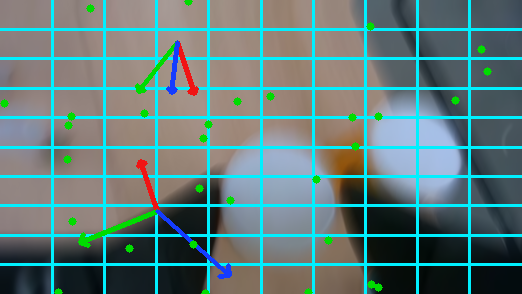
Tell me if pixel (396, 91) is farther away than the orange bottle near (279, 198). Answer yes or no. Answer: Yes.
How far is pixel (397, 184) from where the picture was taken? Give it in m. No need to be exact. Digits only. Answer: 0.1
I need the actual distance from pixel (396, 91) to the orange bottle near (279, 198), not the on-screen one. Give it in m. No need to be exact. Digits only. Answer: 1.4
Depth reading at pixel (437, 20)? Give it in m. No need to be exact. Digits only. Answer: 1.5
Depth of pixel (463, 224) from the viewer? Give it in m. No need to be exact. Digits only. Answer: 1.2
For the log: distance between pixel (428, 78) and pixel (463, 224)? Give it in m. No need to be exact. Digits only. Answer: 0.7
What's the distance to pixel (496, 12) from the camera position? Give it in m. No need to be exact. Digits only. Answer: 1.6
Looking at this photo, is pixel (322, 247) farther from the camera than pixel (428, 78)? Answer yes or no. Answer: No.
